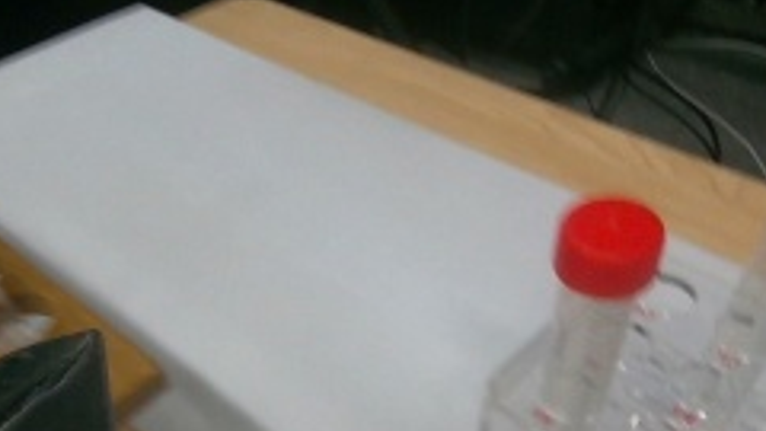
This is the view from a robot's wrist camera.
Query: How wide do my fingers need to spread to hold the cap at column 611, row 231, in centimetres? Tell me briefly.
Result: Something like 1.9 centimetres.
